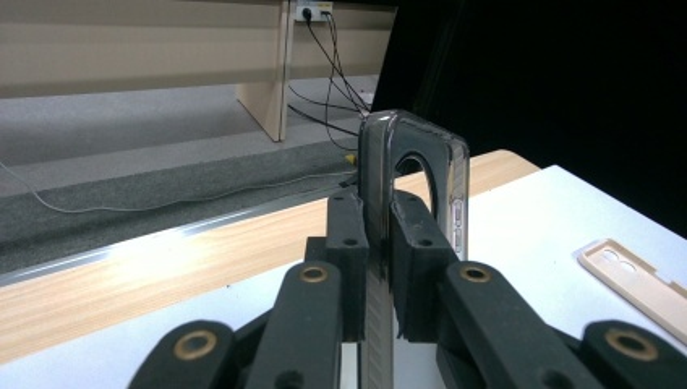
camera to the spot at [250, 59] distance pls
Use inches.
58.0 in
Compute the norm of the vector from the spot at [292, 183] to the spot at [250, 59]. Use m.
0.554 m
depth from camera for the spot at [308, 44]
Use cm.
152.7 cm
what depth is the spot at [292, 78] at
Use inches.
63.3 in
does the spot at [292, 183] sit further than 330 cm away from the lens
nope
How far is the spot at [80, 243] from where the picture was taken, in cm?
116.3 cm
